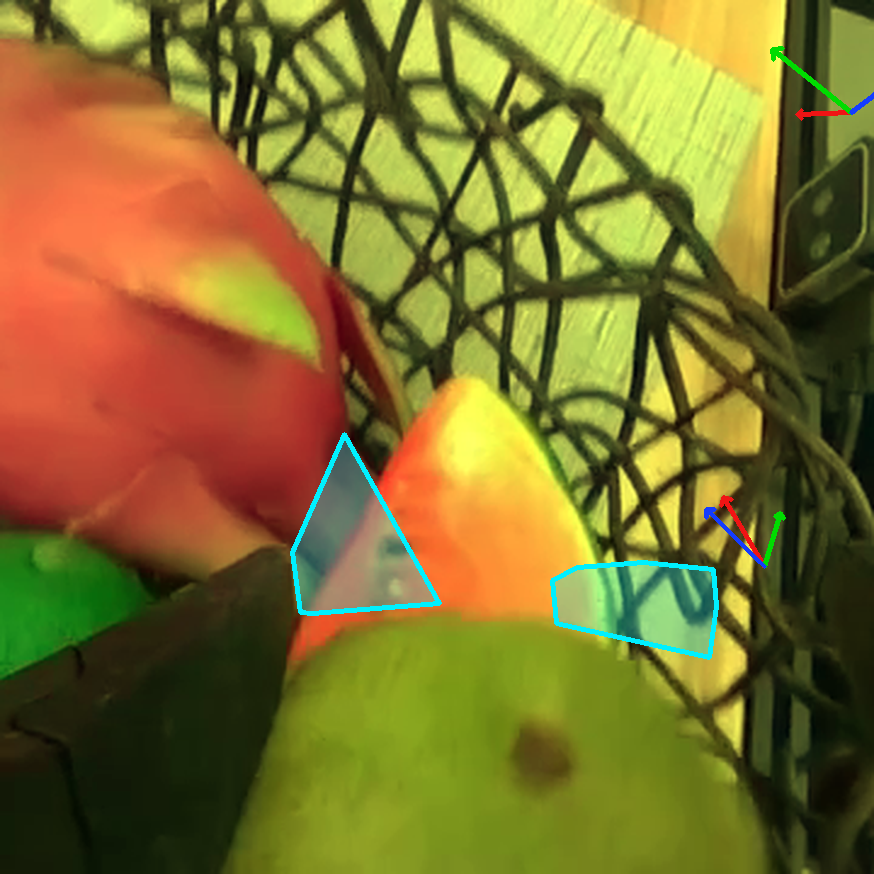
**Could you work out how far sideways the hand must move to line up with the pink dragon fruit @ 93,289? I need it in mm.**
Approximately 76 millimetres to the left.

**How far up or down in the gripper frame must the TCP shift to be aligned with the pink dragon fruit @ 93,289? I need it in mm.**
I'd say 35 millimetres up.

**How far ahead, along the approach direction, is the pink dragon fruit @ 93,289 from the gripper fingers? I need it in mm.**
It's 35 millimetres.

